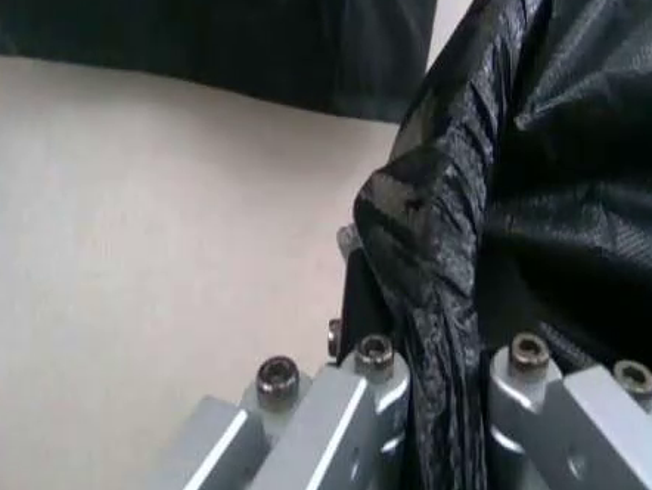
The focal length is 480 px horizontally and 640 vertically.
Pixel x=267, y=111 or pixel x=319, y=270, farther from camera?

pixel x=319, y=270

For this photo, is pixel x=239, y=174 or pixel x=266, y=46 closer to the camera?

pixel x=266, y=46

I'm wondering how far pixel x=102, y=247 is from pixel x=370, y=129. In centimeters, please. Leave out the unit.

22.3

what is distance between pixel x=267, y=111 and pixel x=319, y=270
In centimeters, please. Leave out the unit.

12.4

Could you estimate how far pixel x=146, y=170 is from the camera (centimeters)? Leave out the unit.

35.9

